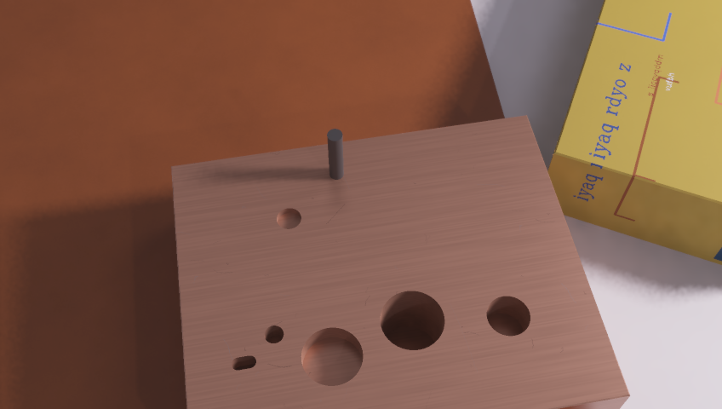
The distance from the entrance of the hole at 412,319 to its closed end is 1.5 inches.
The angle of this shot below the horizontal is 57 degrees.
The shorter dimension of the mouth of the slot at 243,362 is 0.2 inches.
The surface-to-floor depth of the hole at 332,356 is 0.4 inches.
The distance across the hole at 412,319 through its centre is 1.1 inches.
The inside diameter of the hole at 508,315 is 0.7 inches.
